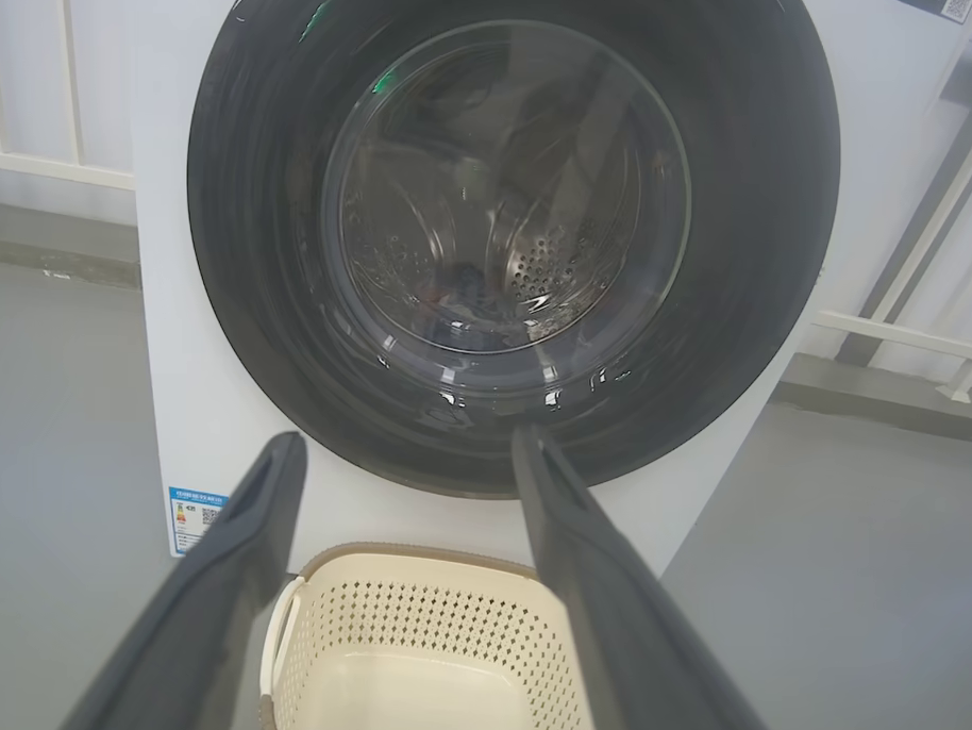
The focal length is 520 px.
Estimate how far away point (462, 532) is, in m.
0.56
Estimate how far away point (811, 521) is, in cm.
88.1
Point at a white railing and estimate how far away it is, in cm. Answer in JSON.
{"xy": [44, 162], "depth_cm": 102.1}
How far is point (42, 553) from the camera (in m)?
0.55
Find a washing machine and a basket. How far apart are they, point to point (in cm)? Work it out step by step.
Washing machine: at (512, 188), depth: about 43.9 cm
Basket: at (417, 641), depth: about 55.6 cm
Offset in the image plane: about 45.3 cm
Depth offset = 55.6 - 43.9 = 11.7 cm
Distance = sqrt(offset in the image plane^2 + depth offset^2) = sqrt(45.3^2 + 11.7^2) = 46.8 cm
